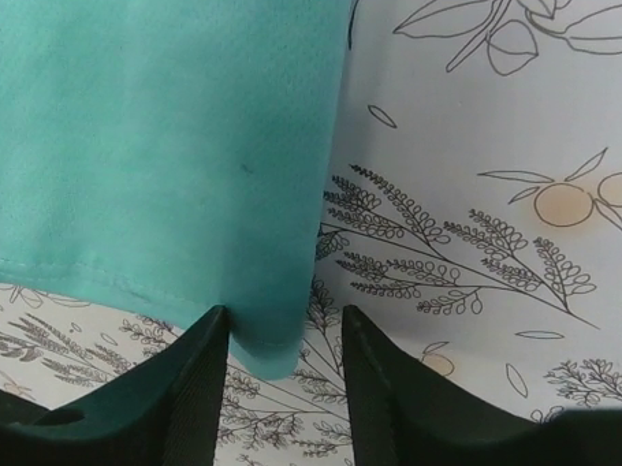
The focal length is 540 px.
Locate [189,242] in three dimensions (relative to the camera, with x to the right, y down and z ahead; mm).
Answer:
(-32, 3, 142)

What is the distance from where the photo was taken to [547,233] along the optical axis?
12.1 centimetres

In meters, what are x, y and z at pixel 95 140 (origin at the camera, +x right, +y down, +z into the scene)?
(-0.053, -0.023, 0.131)

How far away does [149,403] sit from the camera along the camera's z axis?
0.259 ft

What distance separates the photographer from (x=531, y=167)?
0.113 metres

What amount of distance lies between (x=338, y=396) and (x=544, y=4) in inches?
4.93

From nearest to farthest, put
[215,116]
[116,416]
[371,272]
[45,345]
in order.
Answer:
[116,416]
[215,116]
[371,272]
[45,345]

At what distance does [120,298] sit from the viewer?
6.34 inches

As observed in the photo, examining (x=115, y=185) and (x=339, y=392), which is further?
(x=339, y=392)

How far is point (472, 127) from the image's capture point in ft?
0.365

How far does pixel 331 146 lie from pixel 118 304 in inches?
3.47

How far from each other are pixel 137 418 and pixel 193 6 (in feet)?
0.255

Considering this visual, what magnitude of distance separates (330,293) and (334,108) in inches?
2.20

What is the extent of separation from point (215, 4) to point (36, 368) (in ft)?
0.583

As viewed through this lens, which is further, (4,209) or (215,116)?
(4,209)

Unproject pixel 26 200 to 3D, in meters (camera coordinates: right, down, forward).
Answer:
(-0.077, -0.009, 0.141)

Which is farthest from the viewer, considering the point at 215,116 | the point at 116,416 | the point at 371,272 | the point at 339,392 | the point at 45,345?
the point at 45,345

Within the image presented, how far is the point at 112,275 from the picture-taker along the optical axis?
156 mm

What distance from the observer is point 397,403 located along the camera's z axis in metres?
0.081

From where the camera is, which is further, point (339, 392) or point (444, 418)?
point (339, 392)

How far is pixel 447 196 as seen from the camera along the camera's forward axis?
122 millimetres

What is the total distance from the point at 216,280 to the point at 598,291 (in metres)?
0.094

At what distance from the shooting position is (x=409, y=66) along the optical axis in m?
0.108
